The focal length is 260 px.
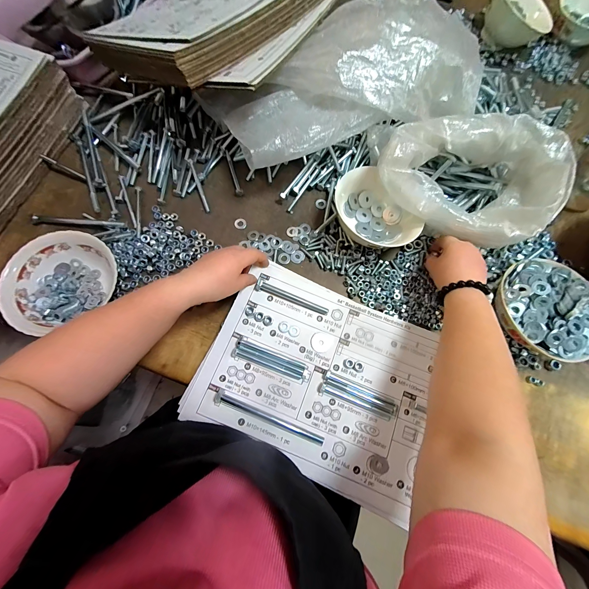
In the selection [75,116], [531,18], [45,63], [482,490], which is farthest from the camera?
[531,18]

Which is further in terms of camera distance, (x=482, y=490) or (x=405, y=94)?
(x=405, y=94)

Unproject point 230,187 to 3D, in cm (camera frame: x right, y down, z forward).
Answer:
(-11.6, -19.1, 47.1)

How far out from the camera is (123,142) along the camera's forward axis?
47.3 cm

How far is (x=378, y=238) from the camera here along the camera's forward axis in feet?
1.41

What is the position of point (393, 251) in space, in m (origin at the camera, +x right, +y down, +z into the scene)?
(0.166, -0.073, 0.446)

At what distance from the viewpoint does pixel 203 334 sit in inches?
15.69

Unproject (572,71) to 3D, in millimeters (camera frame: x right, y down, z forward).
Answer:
(599, -481, 579)

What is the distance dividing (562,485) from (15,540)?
1.859ft

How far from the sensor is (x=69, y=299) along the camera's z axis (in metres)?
0.38

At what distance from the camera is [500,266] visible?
1.378ft

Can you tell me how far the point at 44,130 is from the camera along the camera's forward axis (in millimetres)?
435

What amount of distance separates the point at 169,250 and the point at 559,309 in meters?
0.56

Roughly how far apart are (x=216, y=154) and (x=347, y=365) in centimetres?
42.7

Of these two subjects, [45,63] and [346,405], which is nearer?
[346,405]

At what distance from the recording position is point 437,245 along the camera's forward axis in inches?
16.18

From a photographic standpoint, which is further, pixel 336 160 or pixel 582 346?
pixel 336 160

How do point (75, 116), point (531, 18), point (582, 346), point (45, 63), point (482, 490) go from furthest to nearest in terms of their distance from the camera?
point (531, 18) > point (75, 116) > point (45, 63) > point (582, 346) > point (482, 490)

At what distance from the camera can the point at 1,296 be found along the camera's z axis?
0.34m

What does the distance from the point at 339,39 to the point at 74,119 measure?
0.48 meters

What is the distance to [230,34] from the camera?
36.7cm

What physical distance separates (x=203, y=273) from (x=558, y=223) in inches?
24.21

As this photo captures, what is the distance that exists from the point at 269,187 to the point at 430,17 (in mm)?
337
